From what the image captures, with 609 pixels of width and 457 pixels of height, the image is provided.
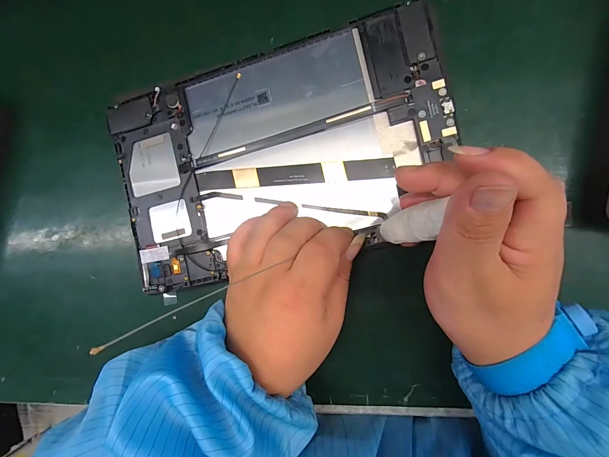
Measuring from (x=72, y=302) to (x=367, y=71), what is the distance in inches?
12.25

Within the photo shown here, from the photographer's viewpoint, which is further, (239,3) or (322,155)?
(239,3)

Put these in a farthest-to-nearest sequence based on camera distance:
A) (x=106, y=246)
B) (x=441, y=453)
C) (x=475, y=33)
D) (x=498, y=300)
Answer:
(x=106, y=246)
(x=475, y=33)
(x=441, y=453)
(x=498, y=300)

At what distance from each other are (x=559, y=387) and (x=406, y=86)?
0.600 feet

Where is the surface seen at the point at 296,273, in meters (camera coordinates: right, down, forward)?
(-0.004, 0.025, 0.169)

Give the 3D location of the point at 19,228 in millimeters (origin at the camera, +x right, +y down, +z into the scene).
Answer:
(-264, 0, 281)

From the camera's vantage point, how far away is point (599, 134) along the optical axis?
0.196 metres

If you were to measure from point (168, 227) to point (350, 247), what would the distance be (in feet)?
0.453

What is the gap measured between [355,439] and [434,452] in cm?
5.1

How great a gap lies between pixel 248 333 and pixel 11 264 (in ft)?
0.884

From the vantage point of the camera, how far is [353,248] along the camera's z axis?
0.635ft

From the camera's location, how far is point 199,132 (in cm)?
22.6

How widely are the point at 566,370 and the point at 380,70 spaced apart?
7.65 inches

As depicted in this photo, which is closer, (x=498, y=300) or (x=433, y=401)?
(x=498, y=300)

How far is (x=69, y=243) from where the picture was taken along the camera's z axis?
27.4 centimetres

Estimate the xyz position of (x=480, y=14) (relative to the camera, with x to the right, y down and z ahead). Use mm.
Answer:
(124, -151, 218)

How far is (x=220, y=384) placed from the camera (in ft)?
0.525

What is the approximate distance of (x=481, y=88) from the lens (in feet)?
0.710

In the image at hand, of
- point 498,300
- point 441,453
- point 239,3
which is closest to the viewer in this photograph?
point 498,300

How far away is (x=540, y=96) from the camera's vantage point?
208 millimetres

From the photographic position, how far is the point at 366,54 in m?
0.204

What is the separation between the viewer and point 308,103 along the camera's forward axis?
21.3 cm

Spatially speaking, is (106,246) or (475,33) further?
(106,246)
